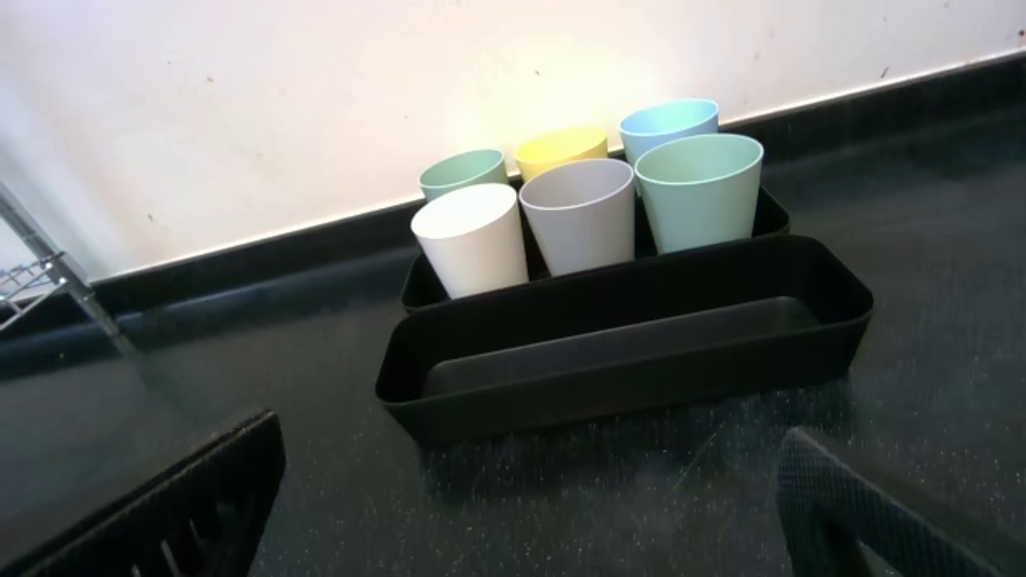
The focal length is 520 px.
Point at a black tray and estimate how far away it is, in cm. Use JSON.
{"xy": [725, 319], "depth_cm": 32.0}
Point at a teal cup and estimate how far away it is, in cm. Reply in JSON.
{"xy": [690, 209], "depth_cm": 31.3}
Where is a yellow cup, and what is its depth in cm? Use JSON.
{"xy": [565, 141], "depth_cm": 45.0}
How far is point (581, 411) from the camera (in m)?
0.277
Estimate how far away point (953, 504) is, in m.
0.202
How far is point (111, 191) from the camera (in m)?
0.532
